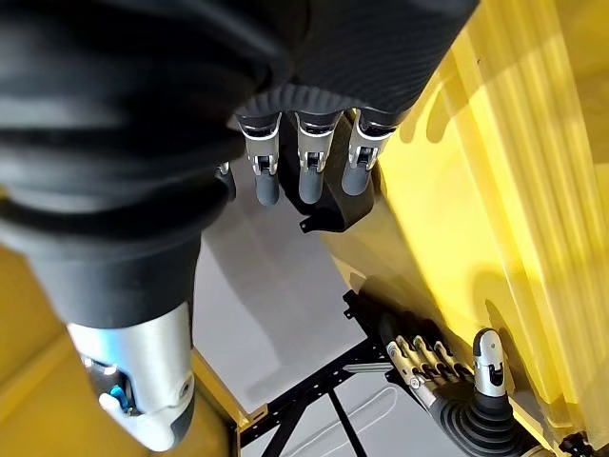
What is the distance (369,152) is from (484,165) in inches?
2.69

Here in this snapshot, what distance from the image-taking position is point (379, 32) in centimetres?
6.5

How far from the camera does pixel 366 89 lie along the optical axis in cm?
8.2

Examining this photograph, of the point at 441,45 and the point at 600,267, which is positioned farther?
the point at 600,267

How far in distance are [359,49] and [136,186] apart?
57 millimetres

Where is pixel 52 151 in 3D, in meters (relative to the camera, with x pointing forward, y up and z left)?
(0.043, 0.013, 0.034)

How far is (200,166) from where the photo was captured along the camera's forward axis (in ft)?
0.18

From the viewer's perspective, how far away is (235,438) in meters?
0.58

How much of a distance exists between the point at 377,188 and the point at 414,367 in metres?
0.22

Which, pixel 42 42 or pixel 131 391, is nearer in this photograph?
pixel 42 42

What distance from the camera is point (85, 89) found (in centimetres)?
4.0

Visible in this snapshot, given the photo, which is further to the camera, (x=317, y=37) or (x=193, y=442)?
(x=193, y=442)

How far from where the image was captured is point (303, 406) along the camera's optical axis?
64.8 cm

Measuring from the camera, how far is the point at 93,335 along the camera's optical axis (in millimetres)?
65

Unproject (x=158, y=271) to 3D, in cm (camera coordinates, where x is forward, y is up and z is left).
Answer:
(6.0, -0.6, 2.6)

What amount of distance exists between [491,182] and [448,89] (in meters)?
0.06

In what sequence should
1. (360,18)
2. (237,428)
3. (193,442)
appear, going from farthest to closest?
1. (237,428)
2. (193,442)
3. (360,18)

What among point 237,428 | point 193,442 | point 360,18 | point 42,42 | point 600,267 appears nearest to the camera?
point 42,42

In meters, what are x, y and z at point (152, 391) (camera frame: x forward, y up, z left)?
(0.075, -0.037, 0.034)

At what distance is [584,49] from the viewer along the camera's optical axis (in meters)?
0.14

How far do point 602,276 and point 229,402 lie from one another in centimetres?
62.3

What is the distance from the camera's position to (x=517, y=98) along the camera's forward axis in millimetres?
140

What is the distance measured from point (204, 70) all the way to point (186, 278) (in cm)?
4.2
